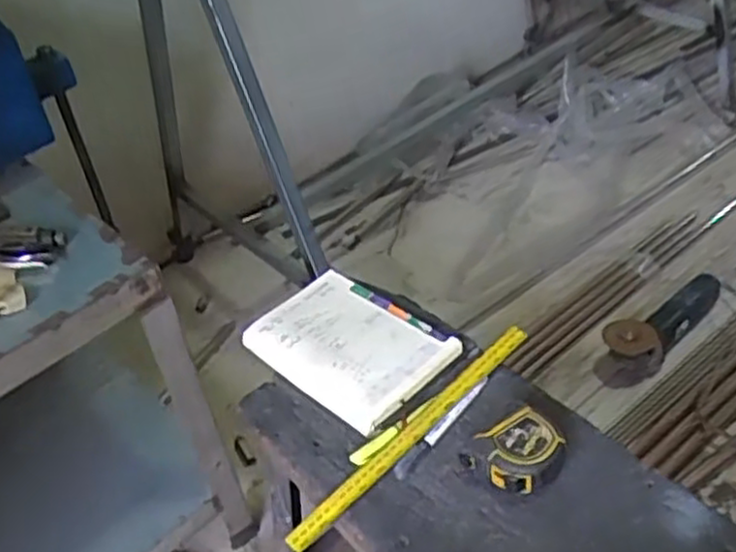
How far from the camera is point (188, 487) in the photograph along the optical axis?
3.519 ft

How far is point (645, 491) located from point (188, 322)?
3.184 ft

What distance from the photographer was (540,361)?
1.293 metres

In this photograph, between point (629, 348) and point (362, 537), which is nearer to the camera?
point (362, 537)

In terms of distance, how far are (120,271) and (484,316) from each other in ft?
2.440

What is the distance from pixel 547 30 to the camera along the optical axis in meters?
1.762

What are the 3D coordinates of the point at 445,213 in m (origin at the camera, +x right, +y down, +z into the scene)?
(0.166, -0.133, 1.619)

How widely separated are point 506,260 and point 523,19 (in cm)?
70.7

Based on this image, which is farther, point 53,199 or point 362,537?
point 53,199

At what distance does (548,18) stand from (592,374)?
879 millimetres

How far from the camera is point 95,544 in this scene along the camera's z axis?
3.473 ft

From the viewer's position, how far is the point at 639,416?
119.6 cm

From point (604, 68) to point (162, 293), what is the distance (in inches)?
53.21

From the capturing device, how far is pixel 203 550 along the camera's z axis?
3.744 feet

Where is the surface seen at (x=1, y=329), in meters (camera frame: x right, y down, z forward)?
(-0.355, 0.052, 0.737)

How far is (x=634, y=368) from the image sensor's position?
121.8 cm

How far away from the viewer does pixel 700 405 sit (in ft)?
3.897

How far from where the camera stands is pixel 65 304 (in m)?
0.757

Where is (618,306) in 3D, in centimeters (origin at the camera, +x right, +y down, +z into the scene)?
(44.8, 5.5, 136.2)

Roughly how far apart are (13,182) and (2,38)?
0.171m

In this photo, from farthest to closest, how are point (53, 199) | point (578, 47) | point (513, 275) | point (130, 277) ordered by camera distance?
point (578, 47)
point (513, 275)
point (53, 199)
point (130, 277)

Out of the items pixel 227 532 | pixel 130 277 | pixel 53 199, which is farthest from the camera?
pixel 227 532

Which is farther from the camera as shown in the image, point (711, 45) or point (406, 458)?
point (711, 45)
